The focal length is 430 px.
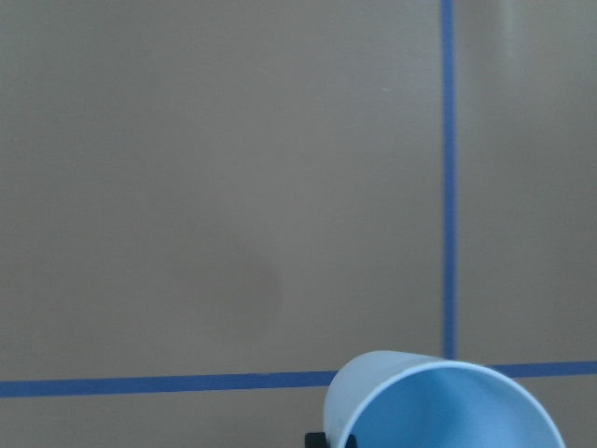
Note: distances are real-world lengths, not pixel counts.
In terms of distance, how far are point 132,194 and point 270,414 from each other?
175 mm

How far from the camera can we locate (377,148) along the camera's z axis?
0.321 m

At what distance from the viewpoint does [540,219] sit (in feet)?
1.109

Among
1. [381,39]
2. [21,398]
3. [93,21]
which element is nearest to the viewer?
[21,398]

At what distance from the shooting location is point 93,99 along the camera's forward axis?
0.291m

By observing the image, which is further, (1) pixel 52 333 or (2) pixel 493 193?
(2) pixel 493 193

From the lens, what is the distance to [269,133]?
308 millimetres

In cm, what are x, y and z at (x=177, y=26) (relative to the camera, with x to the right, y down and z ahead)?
(-8.5, -14.0, 30.4)

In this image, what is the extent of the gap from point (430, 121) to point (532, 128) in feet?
0.282

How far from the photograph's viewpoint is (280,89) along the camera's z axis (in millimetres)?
312

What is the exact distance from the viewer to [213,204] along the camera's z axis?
0.298 metres

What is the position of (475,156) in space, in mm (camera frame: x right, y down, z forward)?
(136, -53, 333)

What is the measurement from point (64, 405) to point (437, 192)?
0.963ft

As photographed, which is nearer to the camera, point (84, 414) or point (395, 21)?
point (84, 414)

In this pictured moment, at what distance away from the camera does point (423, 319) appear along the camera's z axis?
1.039 ft

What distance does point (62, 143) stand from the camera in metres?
0.286

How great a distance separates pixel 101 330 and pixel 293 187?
0.159 m

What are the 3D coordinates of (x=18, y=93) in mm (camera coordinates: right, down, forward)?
(-185, -87, 284)

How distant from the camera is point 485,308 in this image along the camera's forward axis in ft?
1.067

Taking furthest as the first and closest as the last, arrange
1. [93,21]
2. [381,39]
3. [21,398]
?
1. [381,39]
2. [93,21]
3. [21,398]

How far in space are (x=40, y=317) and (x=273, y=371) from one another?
0.155 m

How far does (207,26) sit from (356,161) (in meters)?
0.143
